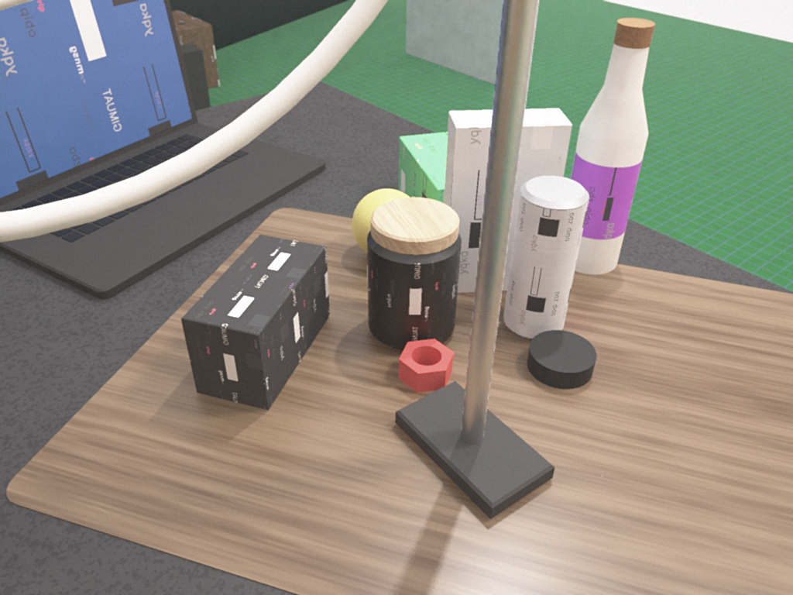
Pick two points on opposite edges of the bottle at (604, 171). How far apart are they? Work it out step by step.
Physical span ≈ 23.4 cm
Endpoints: (582, 273), (638, 19)
Apparent span = √((638 − 582)² + (273 − 19)²) = 260 px
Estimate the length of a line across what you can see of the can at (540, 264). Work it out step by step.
Physical span ≈ 13.8 cm
Endpoints: (526, 337), (558, 176)
Apparent span = √((558 − 526)² + (337 − 176)²) = 164 px
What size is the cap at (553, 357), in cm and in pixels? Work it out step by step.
Physical span ≈ 5.2 cm
Endpoints: (528, 352), (594, 366)
Apparent span = √((594 − 528)² + (366 − 352)²) = 67 px
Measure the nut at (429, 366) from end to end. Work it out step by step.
Physical span ≈ 4.1 cm
Endpoints: (399, 366), (451, 366)
Apparent span = 451 − 399 = 52 px
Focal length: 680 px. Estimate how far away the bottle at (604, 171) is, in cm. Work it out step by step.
Distance = focal length × physical span ÷ apparent span = 680 × 23.4 ÷ 260 = 61.2 cm
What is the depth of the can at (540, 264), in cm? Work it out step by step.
Distance = focal length × physical span ÷ apparent span = 680 × 13.8 ÷ 164 = 57.2 cm
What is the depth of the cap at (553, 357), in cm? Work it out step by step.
Distance = focal length × physical span ÷ apparent span = 680 × 5.2 ÷ 67 = 52.8 cm
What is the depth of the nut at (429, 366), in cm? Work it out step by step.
Distance = focal length × physical span ÷ apparent span = 680 × 4.1 ÷ 52 = 53.6 cm
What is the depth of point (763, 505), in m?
0.453
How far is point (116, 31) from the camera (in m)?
0.819
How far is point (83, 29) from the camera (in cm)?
78.4
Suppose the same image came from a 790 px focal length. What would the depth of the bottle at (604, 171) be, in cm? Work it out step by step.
Distance = focal length × physical span ÷ apparent span = 790 × 23.4 ÷ 260 = 71.1 cm
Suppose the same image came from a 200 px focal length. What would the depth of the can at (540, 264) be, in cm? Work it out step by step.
Distance = focal length × physical span ÷ apparent span = 200 × 13.8 ÷ 164 = 16.8 cm
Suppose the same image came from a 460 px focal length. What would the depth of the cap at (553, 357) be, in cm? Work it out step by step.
Distance = focal length × physical span ÷ apparent span = 460 × 5.2 ÷ 67 = 35.7 cm
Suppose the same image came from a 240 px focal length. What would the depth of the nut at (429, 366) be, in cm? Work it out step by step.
Distance = focal length × physical span ÷ apparent span = 240 × 4.1 ÷ 52 = 18.9 cm
